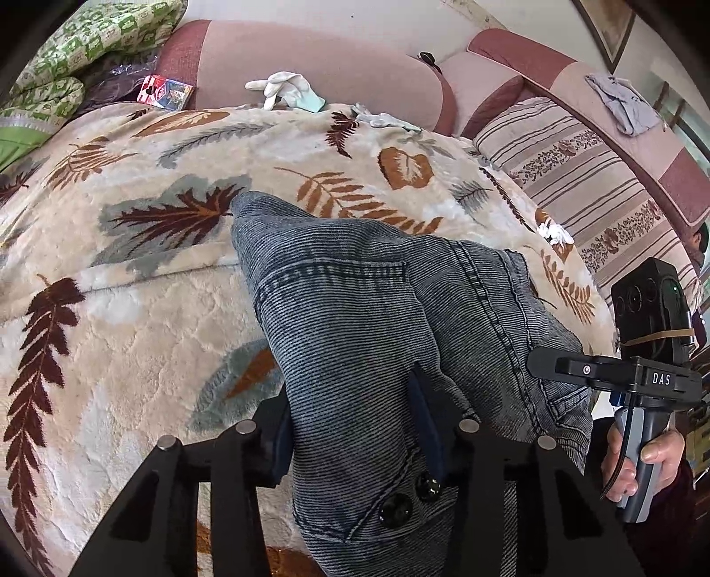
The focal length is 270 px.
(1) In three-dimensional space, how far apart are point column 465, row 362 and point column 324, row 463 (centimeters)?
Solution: around 8.3 centimeters
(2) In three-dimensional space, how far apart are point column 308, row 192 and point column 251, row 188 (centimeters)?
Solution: around 5.7 centimeters
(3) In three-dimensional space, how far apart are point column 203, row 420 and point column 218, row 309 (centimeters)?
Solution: around 6.7 centimeters
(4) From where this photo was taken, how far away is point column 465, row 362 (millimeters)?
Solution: around 126 millimeters
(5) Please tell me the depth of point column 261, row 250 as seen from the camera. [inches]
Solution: around 4.7 inches
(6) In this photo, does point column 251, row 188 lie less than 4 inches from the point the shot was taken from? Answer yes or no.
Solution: no
